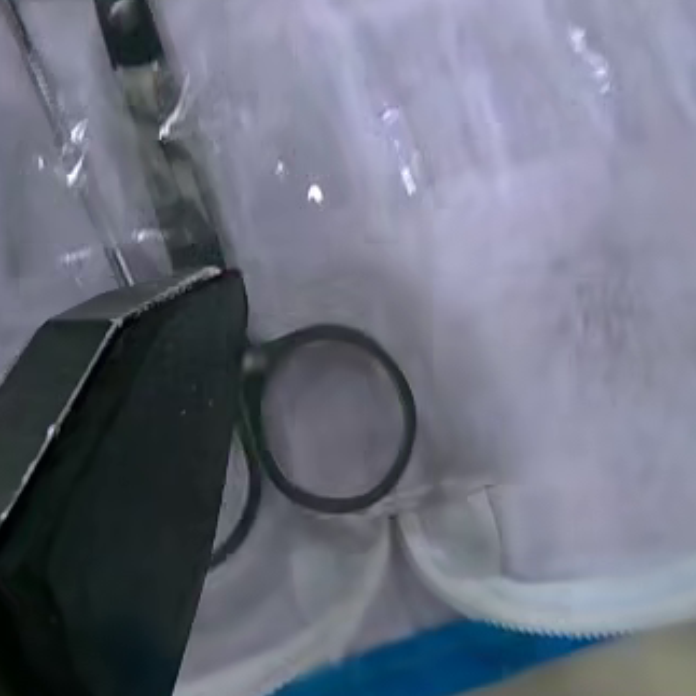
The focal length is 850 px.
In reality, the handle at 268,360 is 2.4 centimetres wide.
